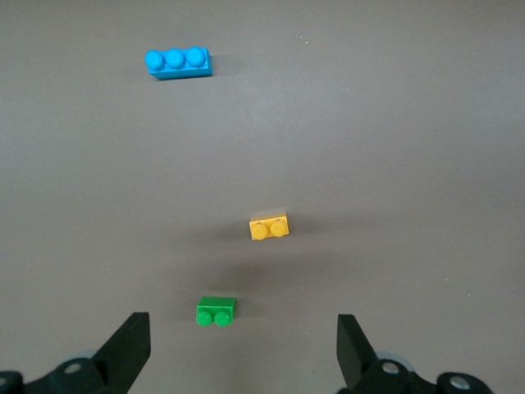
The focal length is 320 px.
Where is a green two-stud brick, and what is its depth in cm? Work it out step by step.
Pixel: (215, 312)
Edges: (196, 311), (235, 311)
Span in the image = 235 − 196 = 39 px
True span ≈ 6.6 cm
Distance from the camera = focal length × true span / span in the image = 320 × 6.6 / 39 = 54.2 cm
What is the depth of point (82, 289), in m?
0.584
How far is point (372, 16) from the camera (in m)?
0.512
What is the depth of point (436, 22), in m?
0.512
